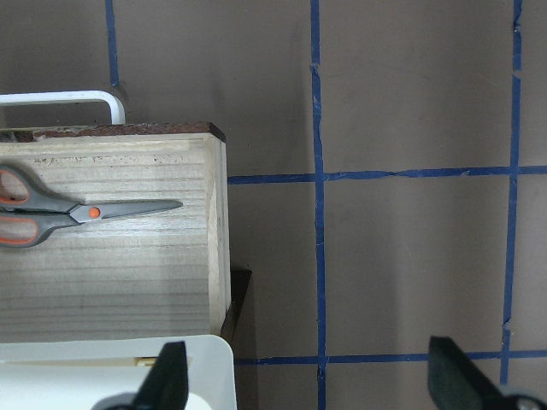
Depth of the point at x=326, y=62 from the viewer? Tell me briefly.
It's about 18.6 inches away.
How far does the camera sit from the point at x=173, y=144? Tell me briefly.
Somewhere near 12.8 inches.
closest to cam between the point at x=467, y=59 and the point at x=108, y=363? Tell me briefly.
That's the point at x=108, y=363.
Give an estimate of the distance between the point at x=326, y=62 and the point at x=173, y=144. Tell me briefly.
Estimated: 9.4 inches.
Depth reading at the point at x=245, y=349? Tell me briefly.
It's about 19.6 inches away.
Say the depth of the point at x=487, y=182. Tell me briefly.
It's about 19.2 inches away.
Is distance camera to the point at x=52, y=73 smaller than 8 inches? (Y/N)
N
